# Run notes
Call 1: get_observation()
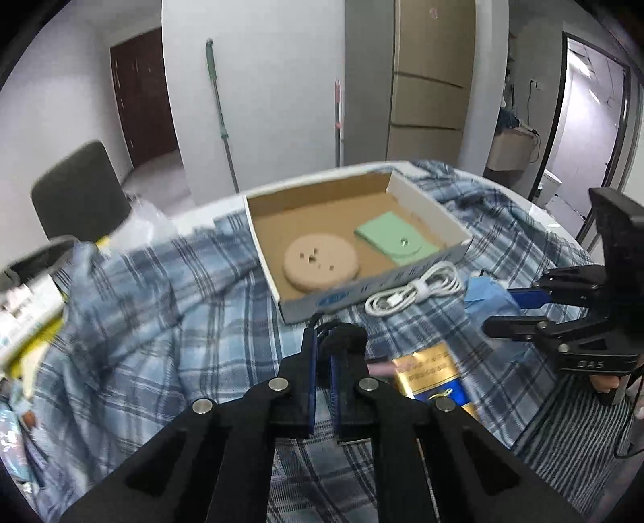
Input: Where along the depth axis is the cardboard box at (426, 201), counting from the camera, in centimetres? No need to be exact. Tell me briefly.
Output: 32 cm or so.
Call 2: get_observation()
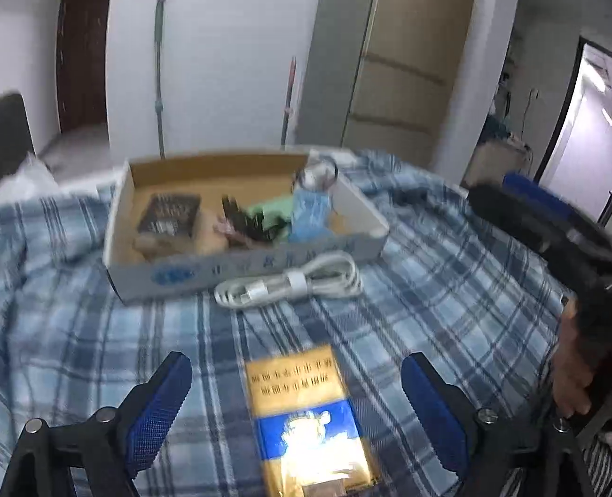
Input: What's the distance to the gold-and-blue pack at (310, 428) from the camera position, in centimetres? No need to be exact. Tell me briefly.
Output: Maybe 12 cm.
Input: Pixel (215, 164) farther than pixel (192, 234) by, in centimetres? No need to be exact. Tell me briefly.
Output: Approximately 12 cm.
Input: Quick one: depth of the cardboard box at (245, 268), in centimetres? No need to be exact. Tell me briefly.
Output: Estimated at 21 cm.
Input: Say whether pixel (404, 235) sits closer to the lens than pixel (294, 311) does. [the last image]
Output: No.
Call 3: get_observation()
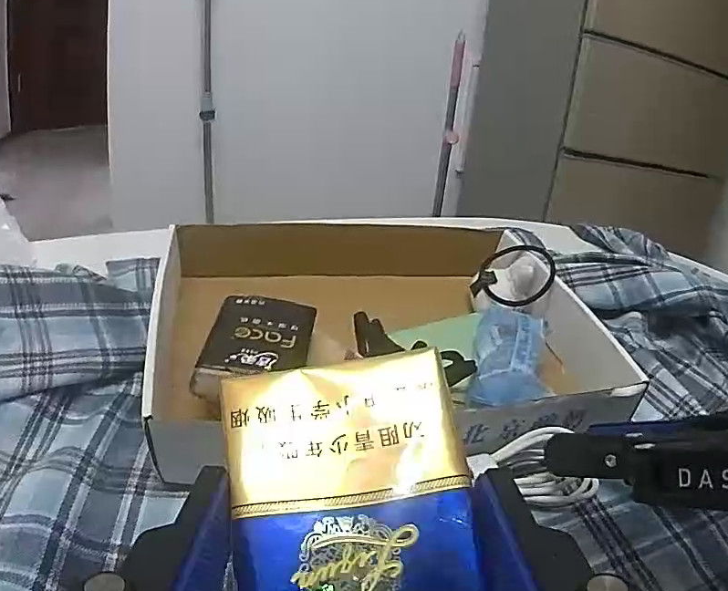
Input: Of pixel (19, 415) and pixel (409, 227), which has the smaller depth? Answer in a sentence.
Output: It looks like pixel (19, 415) is nearer.
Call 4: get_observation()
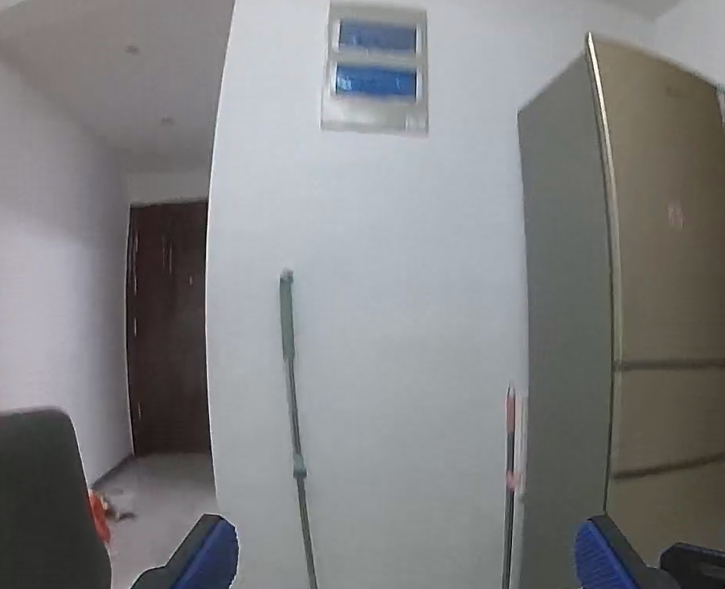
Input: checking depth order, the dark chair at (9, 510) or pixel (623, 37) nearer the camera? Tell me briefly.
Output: The dark chair at (9, 510), by the look of it.
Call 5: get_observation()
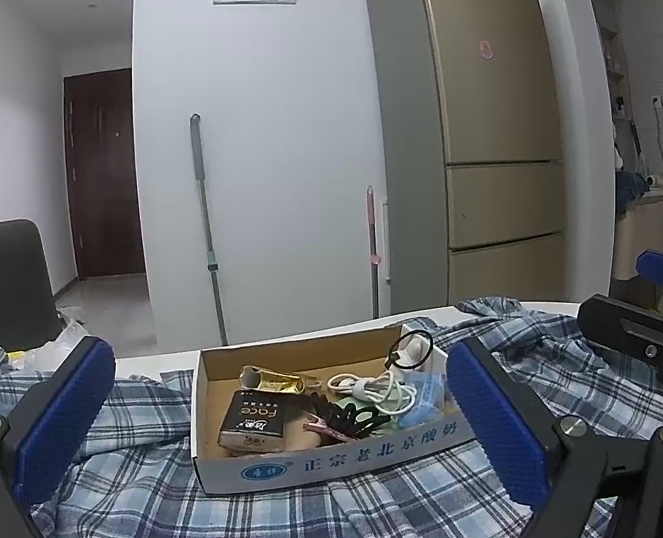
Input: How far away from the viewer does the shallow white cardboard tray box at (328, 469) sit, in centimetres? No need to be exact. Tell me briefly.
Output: Looks like 27 cm.
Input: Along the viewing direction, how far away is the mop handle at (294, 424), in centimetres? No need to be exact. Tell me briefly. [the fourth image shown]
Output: Somewhere near 128 cm.
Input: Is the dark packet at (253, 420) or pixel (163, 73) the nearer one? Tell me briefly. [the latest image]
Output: The dark packet at (253, 420).
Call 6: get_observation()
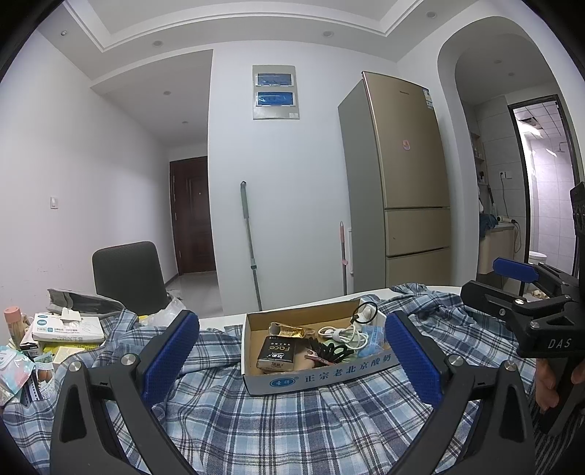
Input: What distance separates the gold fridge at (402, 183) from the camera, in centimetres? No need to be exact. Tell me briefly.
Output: Approximately 106 cm.
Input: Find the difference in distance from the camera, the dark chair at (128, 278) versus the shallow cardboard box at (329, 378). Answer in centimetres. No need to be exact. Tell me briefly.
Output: About 57 cm further away.
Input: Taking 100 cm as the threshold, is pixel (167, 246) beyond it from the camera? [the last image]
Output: Yes.
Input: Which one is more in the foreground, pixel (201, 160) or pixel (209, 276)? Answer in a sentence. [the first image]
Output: Pixel (209, 276) sits closer.
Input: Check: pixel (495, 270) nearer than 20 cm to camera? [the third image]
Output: No.
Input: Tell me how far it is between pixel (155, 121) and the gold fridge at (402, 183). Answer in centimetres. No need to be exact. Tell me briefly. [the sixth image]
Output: Roughly 313 cm.
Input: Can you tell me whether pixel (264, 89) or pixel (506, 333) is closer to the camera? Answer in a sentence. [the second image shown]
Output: It looks like pixel (506, 333) is nearer.
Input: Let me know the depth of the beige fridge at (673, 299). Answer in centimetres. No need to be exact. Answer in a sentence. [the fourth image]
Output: It's 95 cm away.
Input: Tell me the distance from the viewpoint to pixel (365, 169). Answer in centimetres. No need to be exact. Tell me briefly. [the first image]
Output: Roughly 49 cm.
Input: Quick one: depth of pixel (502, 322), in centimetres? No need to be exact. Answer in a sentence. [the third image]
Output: I'd say 30 cm.
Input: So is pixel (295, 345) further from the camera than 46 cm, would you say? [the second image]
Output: No.
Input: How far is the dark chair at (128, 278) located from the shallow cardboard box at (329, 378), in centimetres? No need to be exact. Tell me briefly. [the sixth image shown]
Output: Roughly 98 cm.
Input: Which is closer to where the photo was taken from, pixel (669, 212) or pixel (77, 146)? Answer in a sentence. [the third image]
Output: The closer one is pixel (669, 212).
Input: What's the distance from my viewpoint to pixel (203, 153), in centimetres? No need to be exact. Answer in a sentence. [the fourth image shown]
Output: It's about 363 cm away.
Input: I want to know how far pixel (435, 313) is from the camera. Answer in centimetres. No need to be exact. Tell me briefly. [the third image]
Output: About 37 cm.
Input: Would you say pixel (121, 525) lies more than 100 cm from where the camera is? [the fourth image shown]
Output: Yes.
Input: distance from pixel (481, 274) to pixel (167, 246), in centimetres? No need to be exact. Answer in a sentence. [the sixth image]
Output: That's roughly 432 cm.
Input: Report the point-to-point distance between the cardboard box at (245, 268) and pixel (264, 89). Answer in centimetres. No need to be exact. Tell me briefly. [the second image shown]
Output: About 132 cm.
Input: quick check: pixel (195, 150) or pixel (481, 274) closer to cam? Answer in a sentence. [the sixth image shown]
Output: Pixel (481, 274) is in front.
